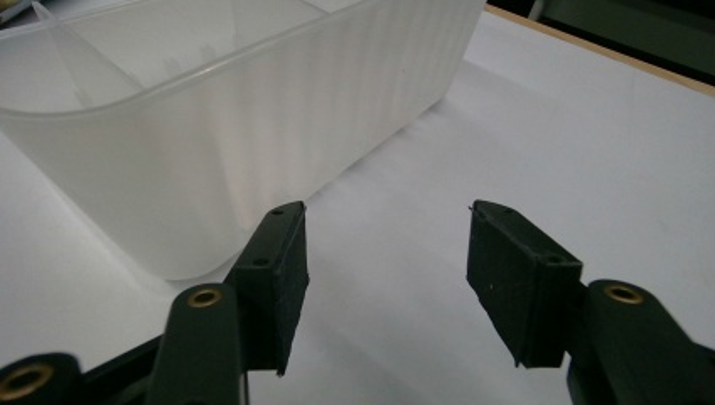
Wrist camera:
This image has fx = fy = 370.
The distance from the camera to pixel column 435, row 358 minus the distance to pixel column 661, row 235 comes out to -5.6 cm.
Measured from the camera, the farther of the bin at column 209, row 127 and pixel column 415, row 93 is pixel column 415, row 93.
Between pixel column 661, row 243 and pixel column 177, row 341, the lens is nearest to pixel column 177, row 341.
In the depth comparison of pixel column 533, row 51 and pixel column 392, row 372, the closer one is pixel column 392, row 372.
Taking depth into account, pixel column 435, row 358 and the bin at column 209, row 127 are 11.6 cm apart.
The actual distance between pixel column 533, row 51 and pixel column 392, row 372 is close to 30.8 cm.
